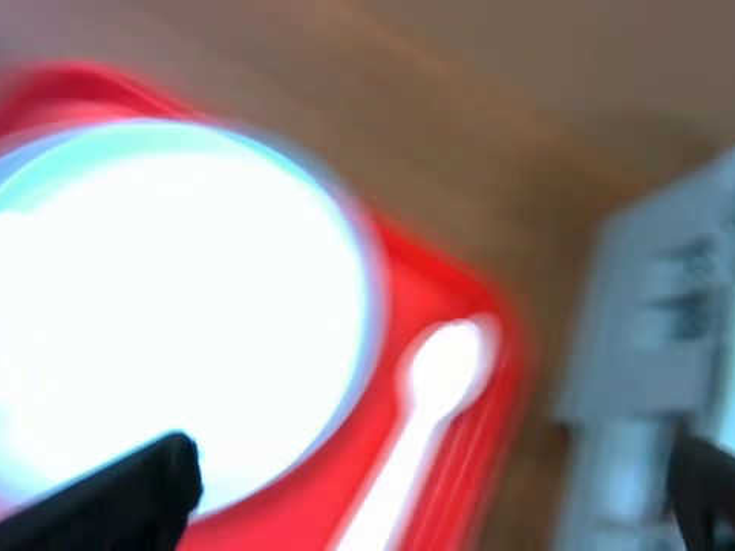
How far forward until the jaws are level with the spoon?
around 5.6 inches
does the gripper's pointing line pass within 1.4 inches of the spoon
no
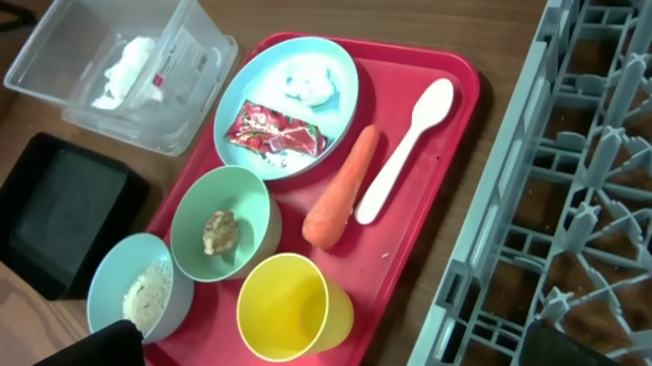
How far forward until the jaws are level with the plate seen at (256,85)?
around 17.0 inches
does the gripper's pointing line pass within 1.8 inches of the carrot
no
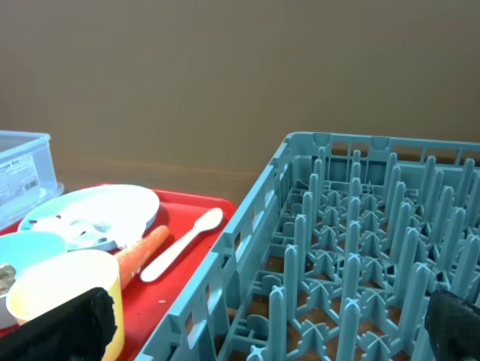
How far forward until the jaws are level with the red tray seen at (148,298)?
around 7.7 inches
